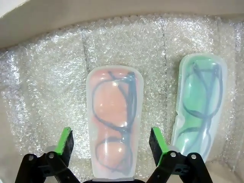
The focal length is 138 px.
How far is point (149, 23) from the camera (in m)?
0.141
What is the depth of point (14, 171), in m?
0.246
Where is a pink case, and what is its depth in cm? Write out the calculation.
Location: (114, 118)
Opposite edges: (88, 123), (140, 121)
Size in the image = √((140 − 88)² + (123 − 121)²) = 52 px
True size ≈ 6.8 cm
Depth = focal length × true size ÷ size in the image = 138 × 6.8 ÷ 52 = 18.0 cm
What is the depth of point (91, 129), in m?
0.176
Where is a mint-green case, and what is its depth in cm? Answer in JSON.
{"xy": [200, 103], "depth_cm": 14.0}
